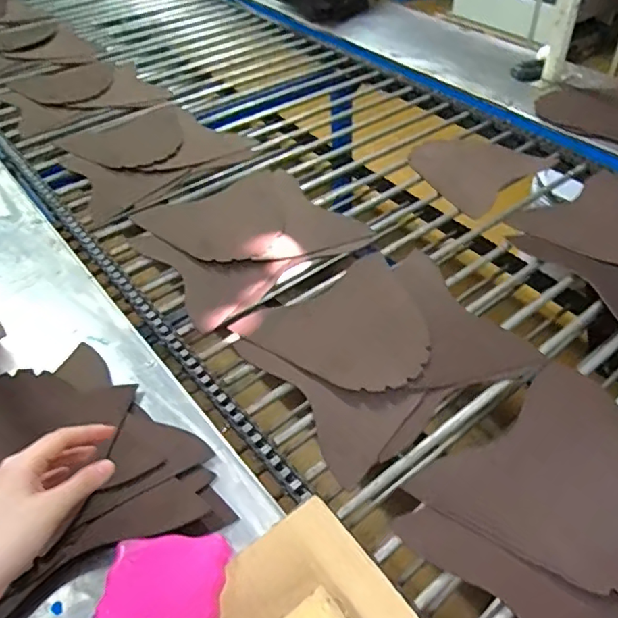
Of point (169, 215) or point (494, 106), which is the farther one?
point (494, 106)

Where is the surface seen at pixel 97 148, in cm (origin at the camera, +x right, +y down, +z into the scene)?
(-39.7, -30.2, 106.2)

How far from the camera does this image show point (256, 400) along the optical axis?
675mm

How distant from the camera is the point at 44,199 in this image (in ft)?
3.330

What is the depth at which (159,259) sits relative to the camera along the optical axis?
2.839 ft

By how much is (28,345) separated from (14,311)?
0.068 meters

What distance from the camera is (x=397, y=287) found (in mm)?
780

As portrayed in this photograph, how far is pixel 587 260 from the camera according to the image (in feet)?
2.670

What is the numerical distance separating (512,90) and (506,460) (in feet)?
3.037

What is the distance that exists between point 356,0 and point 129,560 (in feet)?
4.925

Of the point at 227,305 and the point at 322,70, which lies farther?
the point at 322,70

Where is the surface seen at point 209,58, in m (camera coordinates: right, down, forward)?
(-0.245, -0.619, 1.383)

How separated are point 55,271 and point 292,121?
1.918 feet

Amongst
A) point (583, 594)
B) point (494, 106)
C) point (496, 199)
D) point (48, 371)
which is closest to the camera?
point (583, 594)

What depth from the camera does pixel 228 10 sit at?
1629 mm

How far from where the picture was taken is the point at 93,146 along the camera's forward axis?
3.498ft

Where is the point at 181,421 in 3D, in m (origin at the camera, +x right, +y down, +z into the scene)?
(-0.148, 0.131, 0.637)

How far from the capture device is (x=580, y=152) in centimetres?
101.7

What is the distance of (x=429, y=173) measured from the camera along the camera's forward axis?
997 mm

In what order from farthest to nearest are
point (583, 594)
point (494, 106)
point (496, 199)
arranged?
point (494, 106)
point (496, 199)
point (583, 594)

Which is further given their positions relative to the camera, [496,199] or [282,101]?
[282,101]

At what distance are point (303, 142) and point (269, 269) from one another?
1.257ft

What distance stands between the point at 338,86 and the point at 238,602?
113.5 centimetres
